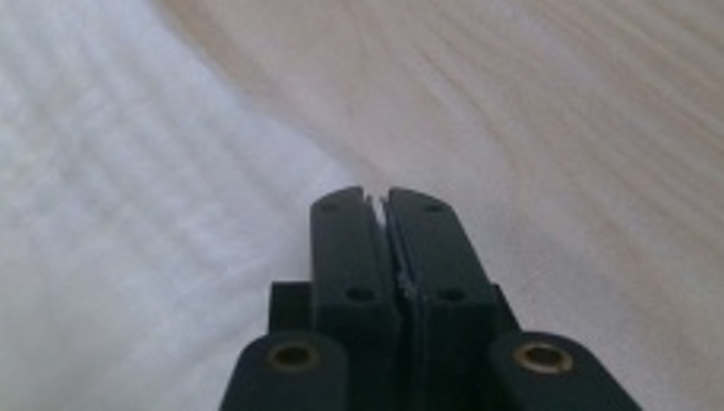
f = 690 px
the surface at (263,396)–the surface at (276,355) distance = 7 mm
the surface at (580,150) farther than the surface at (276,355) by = 51 mm
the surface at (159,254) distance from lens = 120 mm
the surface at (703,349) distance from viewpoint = 104 mm
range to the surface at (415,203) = 95 mm
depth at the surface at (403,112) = 129 mm
